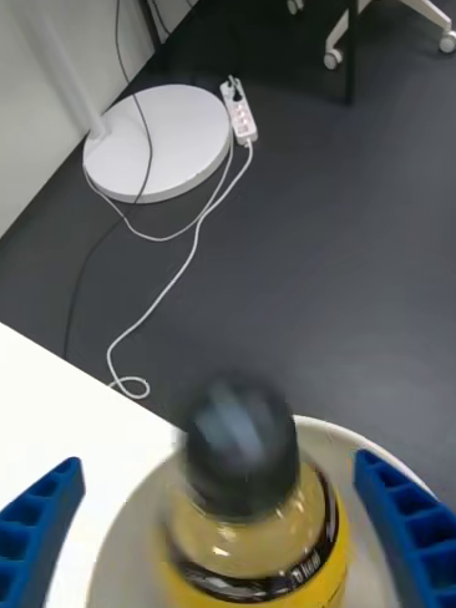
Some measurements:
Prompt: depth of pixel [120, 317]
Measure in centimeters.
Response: 145.8

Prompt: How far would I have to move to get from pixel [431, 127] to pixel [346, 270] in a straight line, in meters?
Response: 0.633

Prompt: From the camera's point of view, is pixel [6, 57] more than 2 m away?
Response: No

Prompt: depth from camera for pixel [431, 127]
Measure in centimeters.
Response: 163.8

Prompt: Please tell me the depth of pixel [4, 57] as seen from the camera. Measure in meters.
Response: 1.499

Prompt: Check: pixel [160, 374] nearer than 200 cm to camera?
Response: Yes

